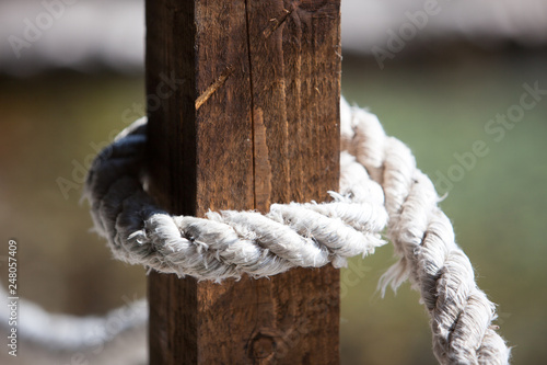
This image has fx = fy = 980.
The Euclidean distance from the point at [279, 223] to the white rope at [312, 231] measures two centimetres.
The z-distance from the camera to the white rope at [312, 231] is fifty-one centimetres.
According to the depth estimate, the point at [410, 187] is fifty-nine centimetres from the camera.
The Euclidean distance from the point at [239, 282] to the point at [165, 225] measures six centimetres.
